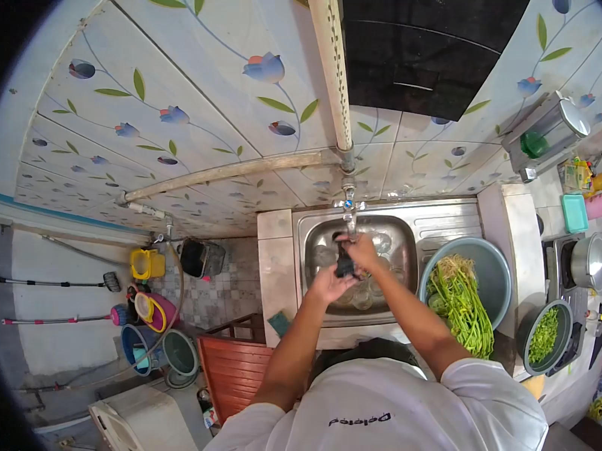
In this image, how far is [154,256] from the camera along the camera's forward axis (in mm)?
1639

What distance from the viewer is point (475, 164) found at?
42.3 centimetres

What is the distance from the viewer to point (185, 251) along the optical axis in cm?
153.7

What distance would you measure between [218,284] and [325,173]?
4.475 ft

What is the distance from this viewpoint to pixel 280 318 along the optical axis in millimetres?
715

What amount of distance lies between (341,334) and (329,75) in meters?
0.727

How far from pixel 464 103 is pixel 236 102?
11.15 inches

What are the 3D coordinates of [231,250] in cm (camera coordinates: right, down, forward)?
(-51.2, 18.1, 164.2)

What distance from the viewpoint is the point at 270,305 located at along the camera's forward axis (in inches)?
30.39

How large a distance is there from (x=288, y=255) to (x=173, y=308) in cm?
129.8

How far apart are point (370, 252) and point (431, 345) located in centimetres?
25.9

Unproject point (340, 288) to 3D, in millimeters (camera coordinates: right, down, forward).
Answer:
(98, 160, 566)

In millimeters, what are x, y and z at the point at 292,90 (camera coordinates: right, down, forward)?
(-15, -165, 248)

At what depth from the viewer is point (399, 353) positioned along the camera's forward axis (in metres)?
0.493

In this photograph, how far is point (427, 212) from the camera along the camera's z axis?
2.263ft

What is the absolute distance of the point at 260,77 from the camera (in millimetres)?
222

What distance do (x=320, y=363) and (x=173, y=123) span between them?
0.686 m

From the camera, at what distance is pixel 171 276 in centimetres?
174.3
